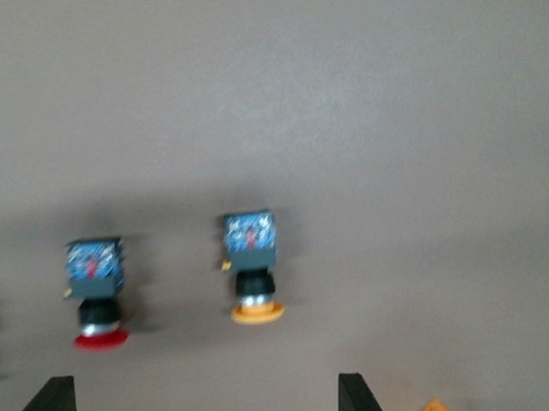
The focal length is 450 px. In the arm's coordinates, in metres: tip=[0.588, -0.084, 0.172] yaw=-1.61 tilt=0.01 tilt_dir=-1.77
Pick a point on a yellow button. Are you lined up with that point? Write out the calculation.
Yellow button: pixel (253, 266)
Where the gripper would land: (217, 269)
Error right in the picture ≈ 0.027 m
Error up in the picture ≈ 0.008 m
Picture right, in the arm's axes = (cos(yaw), sin(yaw)) = (cos(-1.61), sin(-1.61)) = (-0.039, -0.999)
Picture up, in the arm's axes = (-sin(yaw), cos(yaw)) = (0.999, -0.039)
Move = error right · picture right + error up · picture up = 0.027 · (-0.039, -0.999) + 0.008 · (0.999, -0.039) = (0.007, -0.027) m
Target = tip + move = (0.588, -0.084) + (0.007, -0.027) = (0.595, -0.111) m
Length of the move = √(0.007² + (-0.027)²) = 0.028 m
Lined up (within 0.02 m)? 0.028 ≥ 0.02, so no
